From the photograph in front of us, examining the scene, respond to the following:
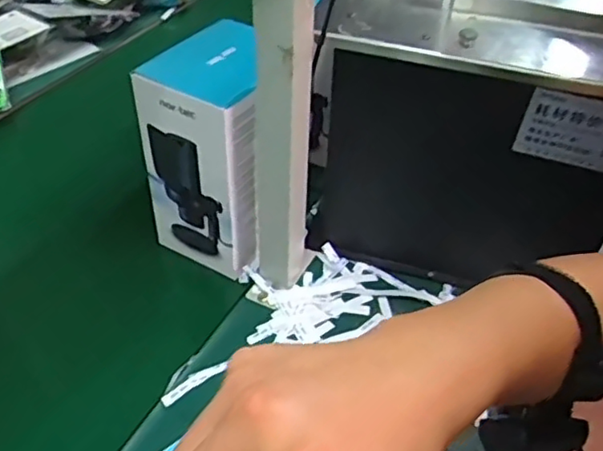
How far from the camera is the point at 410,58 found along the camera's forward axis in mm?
546

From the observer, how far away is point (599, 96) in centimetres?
51.5

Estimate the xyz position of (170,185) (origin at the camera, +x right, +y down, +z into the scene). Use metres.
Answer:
(-0.143, -0.044, 0.691)

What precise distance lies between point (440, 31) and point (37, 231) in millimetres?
773

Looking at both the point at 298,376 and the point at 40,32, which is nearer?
the point at 298,376

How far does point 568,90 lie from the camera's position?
1.716ft

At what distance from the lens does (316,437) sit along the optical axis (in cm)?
22.2

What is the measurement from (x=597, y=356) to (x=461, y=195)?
32.5cm

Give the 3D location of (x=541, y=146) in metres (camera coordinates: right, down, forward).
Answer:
(0.222, -0.073, 0.574)

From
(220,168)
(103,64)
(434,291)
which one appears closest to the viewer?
(220,168)

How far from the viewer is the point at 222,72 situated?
2.020 ft

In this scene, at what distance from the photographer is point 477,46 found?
538 millimetres

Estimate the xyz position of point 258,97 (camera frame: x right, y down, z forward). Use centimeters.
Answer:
(-3.8, -11.3, 55.7)

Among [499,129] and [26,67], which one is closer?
[499,129]

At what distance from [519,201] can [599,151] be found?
102 mm

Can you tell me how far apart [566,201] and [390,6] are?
0.260 meters

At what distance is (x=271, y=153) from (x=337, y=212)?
18.0 centimetres

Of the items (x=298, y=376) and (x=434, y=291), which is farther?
(x=434, y=291)

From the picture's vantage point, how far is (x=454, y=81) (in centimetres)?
54.9

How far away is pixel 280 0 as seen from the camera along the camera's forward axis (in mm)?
484

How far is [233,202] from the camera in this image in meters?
0.650

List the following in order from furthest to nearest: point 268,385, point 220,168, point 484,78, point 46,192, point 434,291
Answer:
point 46,192 > point 434,291 > point 220,168 > point 484,78 > point 268,385

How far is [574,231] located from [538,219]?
0.038 meters
